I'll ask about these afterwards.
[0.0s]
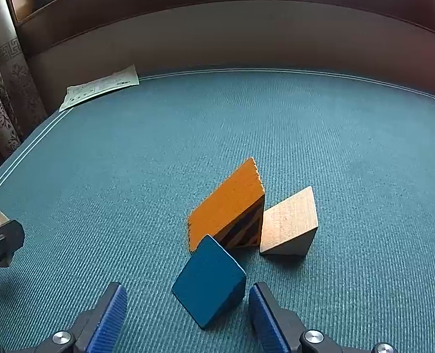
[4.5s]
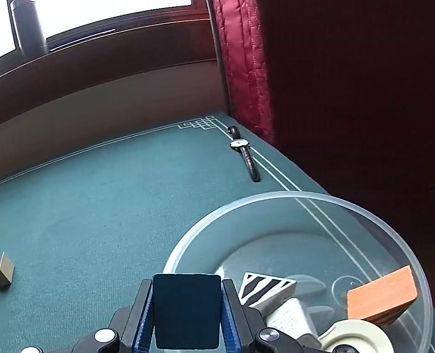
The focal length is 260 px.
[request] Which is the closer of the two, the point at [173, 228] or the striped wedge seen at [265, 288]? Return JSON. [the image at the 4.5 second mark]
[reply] {"answer": "striped wedge seen at [265, 288]"}
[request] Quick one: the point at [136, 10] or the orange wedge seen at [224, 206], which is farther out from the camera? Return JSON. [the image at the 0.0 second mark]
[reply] {"answer": "point at [136, 10]"}
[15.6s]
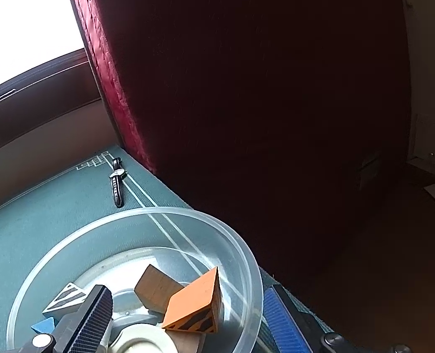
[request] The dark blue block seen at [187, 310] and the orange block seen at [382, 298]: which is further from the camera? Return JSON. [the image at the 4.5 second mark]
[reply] {"answer": "orange block"}
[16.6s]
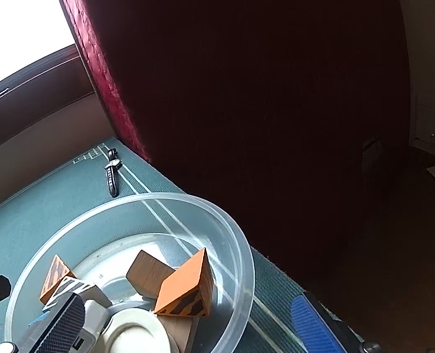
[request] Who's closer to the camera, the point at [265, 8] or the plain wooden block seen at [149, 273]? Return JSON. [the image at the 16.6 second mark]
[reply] {"answer": "plain wooden block seen at [149, 273]"}
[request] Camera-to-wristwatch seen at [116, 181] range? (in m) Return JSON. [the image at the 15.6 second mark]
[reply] {"answer_m": 0.389}
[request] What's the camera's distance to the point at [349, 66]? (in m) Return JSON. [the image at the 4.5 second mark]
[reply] {"answer_m": 0.415}
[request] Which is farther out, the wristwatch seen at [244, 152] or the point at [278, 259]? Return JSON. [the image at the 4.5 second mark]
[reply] {"answer": "wristwatch seen at [244, 152]"}
